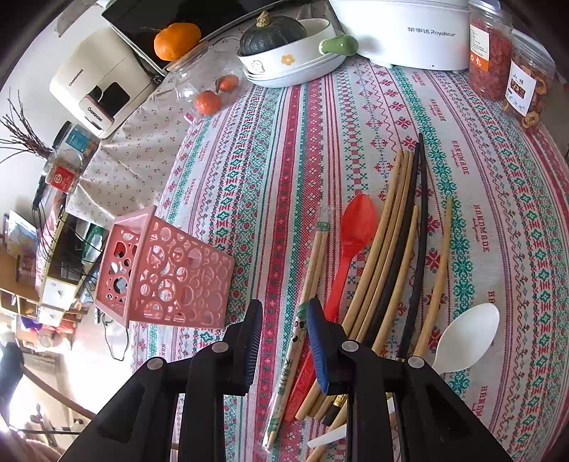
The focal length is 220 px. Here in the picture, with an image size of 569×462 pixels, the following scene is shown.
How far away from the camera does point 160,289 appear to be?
0.404ft

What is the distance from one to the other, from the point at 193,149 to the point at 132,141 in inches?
12.04

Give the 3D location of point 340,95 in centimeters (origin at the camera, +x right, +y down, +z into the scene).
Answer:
(6.7, -19.0, 21.4)

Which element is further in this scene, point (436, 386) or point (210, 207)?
point (210, 207)

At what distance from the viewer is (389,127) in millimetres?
176

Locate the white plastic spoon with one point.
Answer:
(466,334)

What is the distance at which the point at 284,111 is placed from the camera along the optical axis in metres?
0.240

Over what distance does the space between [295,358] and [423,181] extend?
0.171m

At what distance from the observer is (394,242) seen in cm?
14.4

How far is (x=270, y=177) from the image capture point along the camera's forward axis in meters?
0.212

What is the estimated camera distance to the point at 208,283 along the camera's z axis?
168 millimetres

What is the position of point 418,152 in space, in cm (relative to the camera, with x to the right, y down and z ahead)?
(11.8, -8.8, 15.6)

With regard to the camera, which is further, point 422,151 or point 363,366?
point 422,151

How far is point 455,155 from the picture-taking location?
14.2 centimetres

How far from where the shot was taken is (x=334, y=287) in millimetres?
152

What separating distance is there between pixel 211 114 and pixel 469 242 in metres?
0.400

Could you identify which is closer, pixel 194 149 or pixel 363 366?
pixel 363 366

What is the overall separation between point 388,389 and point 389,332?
0.073 meters

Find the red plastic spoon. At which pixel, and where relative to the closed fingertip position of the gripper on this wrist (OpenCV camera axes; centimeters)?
(356, 227), offset (5.2, -5.3, 3.0)
